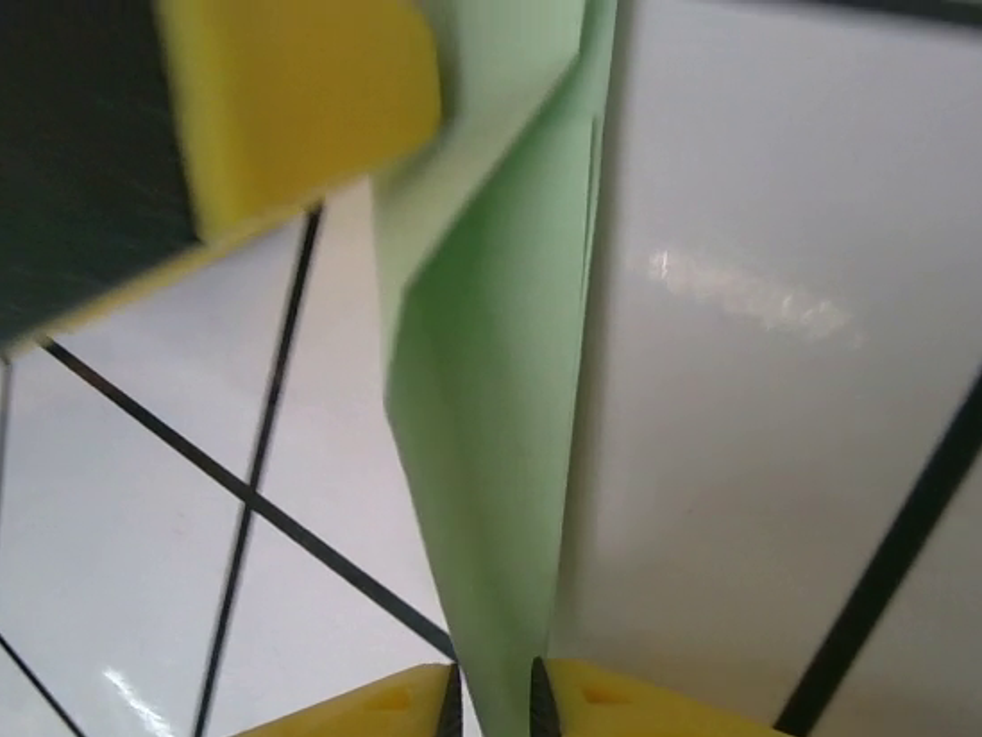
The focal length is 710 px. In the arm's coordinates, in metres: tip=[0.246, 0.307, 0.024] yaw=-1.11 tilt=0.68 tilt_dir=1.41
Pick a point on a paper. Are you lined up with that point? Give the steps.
Paper: pixel (485, 222)
Where the gripper would land if lowered straight down: (545, 663)
Gap right in the image ~ -0.006 m
Gap up in the image ~ 0.063 m
Image right, in the arm's axes = (cos(yaw), sin(yaw)) = (cos(-1.11), sin(-1.11)) = (0.445, -0.896)
Image up, in the arm's axes = (-sin(yaw), cos(yaw)) = (0.896, 0.445)
Move = gap right * image right + gap up * image up = -0.006 * (0.445, -0.896) + 0.063 * (0.896, 0.445) = (0.054, 0.033) m
Target = tip + move = (0.246, 0.307) + (0.054, 0.033) = (0.300, 0.340) m
Distance to move = sqrt(0.054**2 + 0.033**2) = 0.063 m
Lined up (within 0.02 m)? 0.063 >= 0.02, so no
